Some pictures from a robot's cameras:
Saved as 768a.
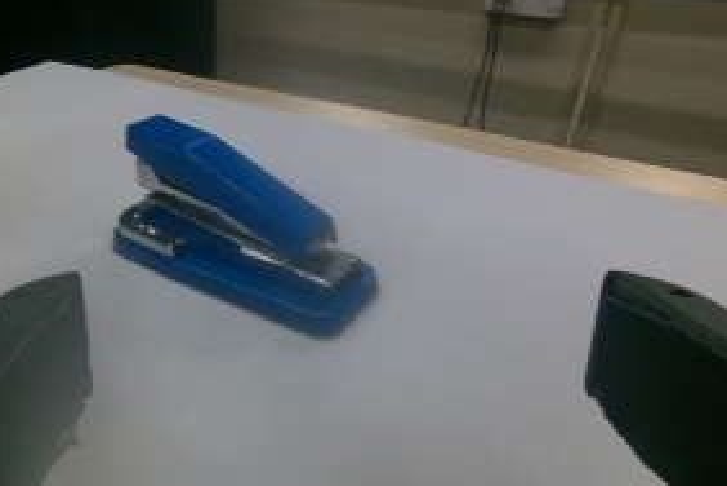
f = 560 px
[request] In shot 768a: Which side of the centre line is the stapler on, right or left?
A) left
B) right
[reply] A)
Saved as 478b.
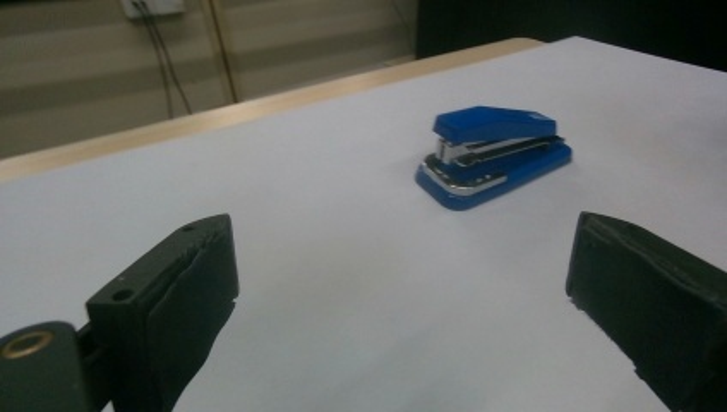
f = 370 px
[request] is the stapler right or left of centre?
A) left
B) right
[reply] B)
